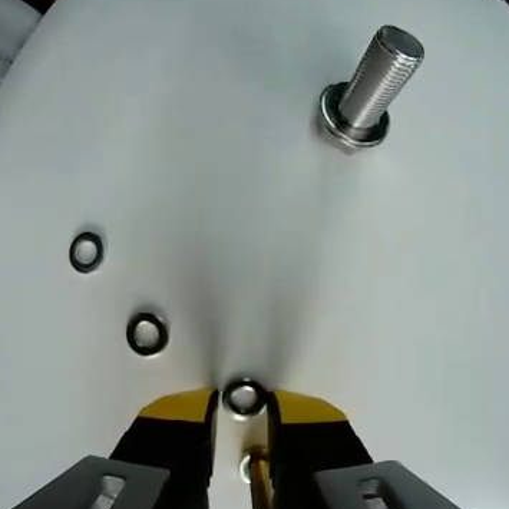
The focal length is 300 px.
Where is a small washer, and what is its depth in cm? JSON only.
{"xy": [146, 331], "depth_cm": 12.3}
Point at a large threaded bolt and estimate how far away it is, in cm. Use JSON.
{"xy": [353, 109], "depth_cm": 11.0}
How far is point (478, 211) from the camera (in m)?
0.13
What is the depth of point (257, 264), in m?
0.13
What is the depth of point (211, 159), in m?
0.13
